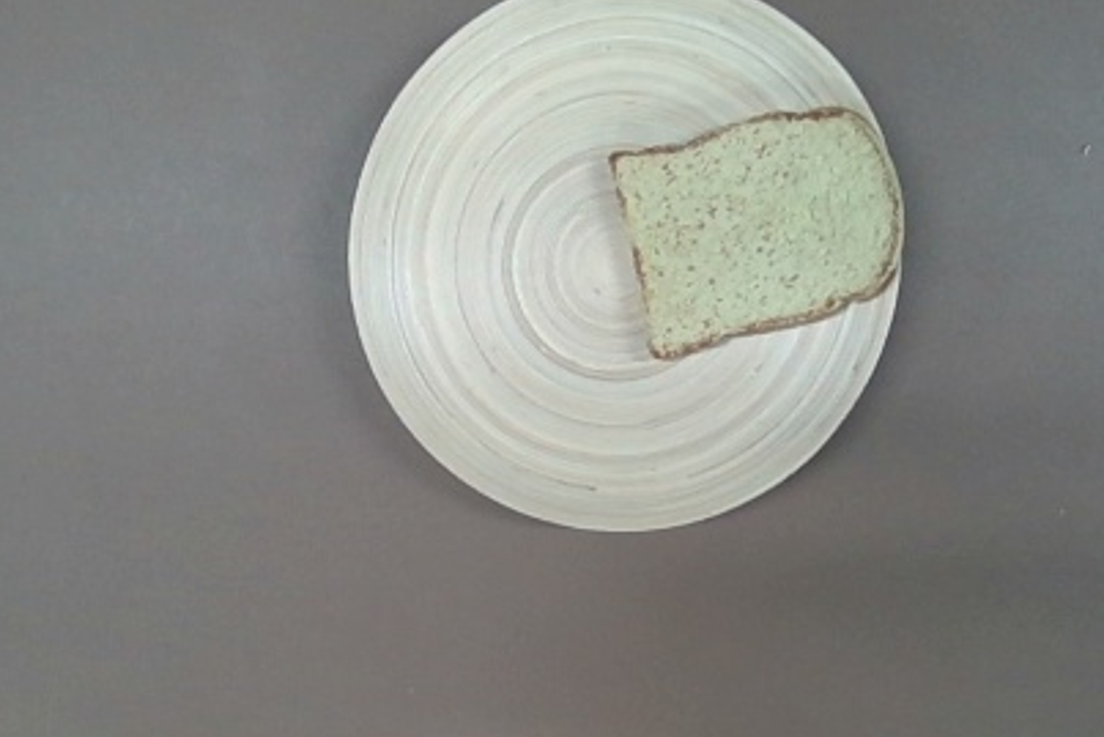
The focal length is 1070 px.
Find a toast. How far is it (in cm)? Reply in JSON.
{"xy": [757, 228], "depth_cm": 57.3}
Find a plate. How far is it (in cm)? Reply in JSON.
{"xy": [502, 324], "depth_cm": 61.4}
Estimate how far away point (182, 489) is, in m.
0.67
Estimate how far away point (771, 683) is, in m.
0.66
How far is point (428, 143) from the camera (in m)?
0.59
